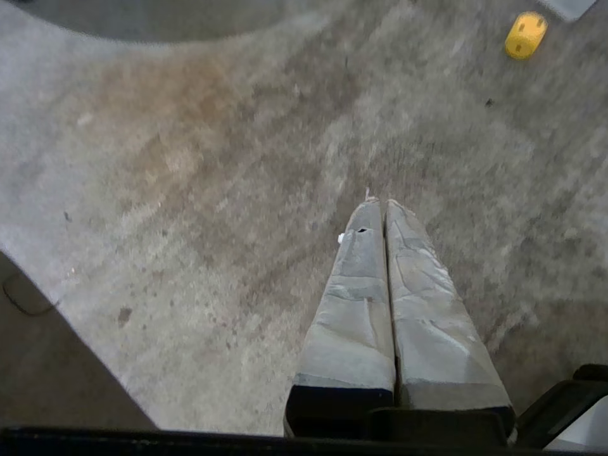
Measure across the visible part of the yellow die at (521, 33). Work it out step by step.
Real size ≈ 4.9 cm
Edges: (511, 29), (539, 42)
Size in the image = √((539 − 511)² + (42 − 29)²) = 31 px
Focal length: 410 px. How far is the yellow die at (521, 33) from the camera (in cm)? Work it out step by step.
Distance from the camera = focal length × real size ÷ size in the image = 410 × 4.9 ÷ 31 = 64.8 cm
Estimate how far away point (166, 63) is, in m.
0.711
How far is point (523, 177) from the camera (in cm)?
65.6
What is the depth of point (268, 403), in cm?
60.0
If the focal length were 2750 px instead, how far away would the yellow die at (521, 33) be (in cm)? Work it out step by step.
Distance from the camera = focal length × real size ÷ size in the image = 2750 × 4.9 ÷ 31 = 434.7 cm
